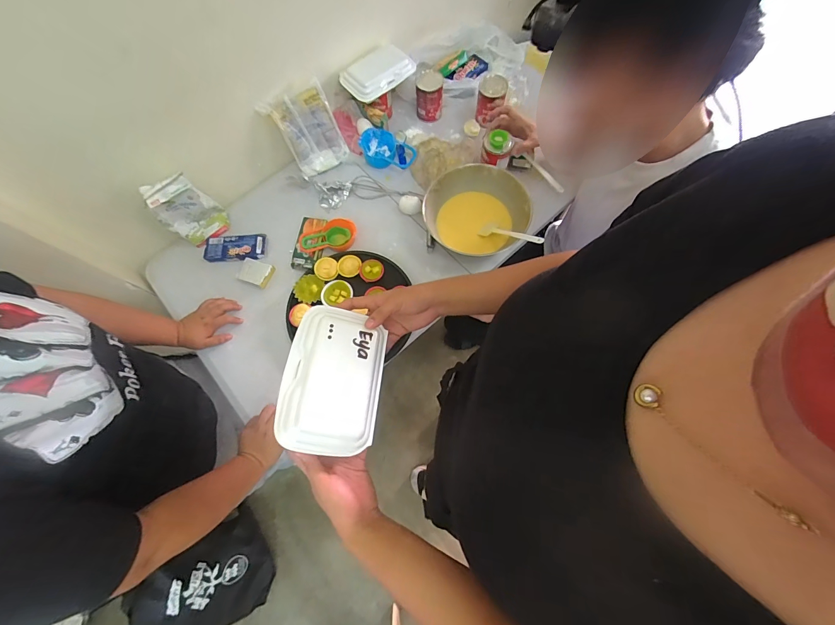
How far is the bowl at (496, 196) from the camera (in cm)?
81.7
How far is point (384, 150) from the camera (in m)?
0.883
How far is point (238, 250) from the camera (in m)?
0.836
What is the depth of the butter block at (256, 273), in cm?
83.6
